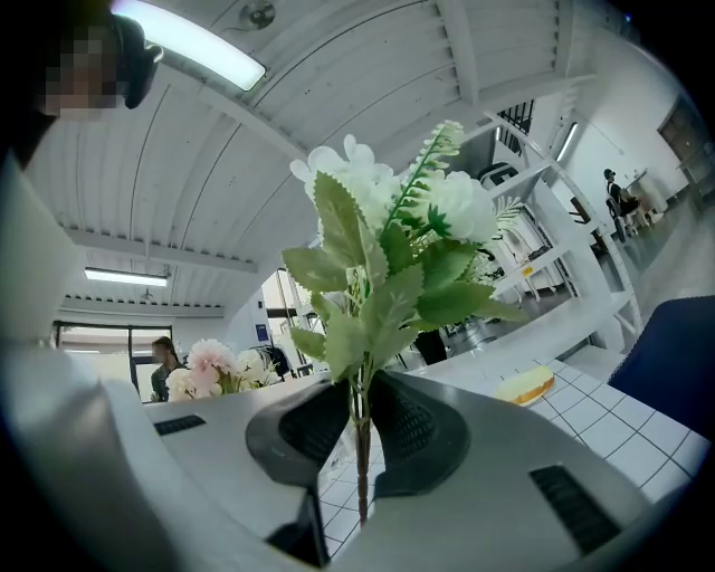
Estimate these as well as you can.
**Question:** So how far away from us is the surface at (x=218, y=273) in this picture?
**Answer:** 2.383 meters.

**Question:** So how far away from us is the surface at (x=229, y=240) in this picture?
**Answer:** 1.981 meters.

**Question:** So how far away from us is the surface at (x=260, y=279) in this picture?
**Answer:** 2.769 meters.

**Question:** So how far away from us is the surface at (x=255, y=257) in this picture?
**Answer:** 2.505 meters.

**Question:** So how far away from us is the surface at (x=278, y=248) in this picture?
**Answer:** 2.496 meters.

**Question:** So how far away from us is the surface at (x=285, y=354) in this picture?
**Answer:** 4.042 meters.

